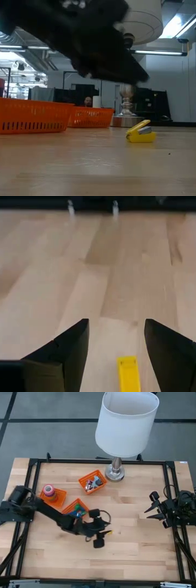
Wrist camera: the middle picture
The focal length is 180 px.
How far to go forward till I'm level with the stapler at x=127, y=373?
1.0 inches

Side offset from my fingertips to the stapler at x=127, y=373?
0.6 inches to the right

